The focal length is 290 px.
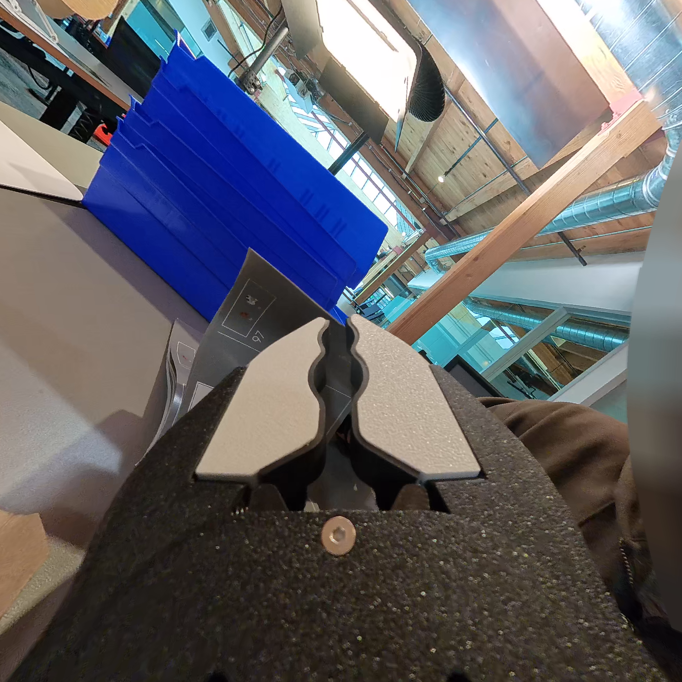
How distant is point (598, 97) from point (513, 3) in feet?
2.51

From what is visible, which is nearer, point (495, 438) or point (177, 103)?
point (495, 438)

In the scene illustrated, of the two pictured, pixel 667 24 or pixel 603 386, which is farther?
pixel 603 386

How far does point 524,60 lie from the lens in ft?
5.78

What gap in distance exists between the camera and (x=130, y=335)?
237mm

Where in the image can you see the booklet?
[173, 372]

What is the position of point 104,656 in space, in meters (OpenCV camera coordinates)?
(-0.031, 0.042, 0.038)

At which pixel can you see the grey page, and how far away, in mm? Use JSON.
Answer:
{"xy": [254, 295], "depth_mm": 150}

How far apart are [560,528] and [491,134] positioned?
15.582 feet

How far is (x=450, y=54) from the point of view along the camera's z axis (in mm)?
1754

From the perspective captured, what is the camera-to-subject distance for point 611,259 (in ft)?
9.94

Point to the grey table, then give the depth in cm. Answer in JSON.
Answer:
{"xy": [74, 276], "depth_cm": 23.5}

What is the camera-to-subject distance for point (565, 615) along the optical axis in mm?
41

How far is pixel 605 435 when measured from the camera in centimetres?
33.6

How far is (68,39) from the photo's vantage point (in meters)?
1.61

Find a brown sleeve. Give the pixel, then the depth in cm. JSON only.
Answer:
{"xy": [553, 461], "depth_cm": 34.3}

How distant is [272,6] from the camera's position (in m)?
4.79

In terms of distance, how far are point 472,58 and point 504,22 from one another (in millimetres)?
251

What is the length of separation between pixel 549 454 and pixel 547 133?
7.723 ft

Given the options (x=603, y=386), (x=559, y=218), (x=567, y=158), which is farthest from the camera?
(x=567, y=158)

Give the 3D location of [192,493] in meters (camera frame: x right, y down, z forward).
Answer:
(-0.031, 0.032, 0.060)
